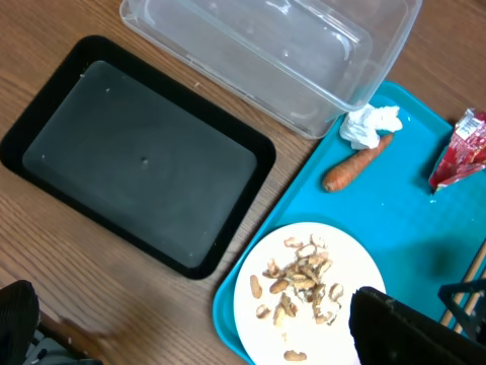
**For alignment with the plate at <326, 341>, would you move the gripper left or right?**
Right.

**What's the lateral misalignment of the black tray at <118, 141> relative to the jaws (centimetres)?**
Left by 9.2 cm.

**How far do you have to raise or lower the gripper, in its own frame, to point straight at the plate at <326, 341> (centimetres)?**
Down by 26.3 cm.

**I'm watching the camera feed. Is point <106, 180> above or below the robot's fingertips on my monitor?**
Above.

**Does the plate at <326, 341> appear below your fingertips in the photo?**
Yes.

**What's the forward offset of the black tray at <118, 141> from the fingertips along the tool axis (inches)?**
Roughly 12.2 in.

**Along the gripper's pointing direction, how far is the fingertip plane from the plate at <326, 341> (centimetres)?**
Roughly 19.3 cm.

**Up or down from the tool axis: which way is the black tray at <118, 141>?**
Down.

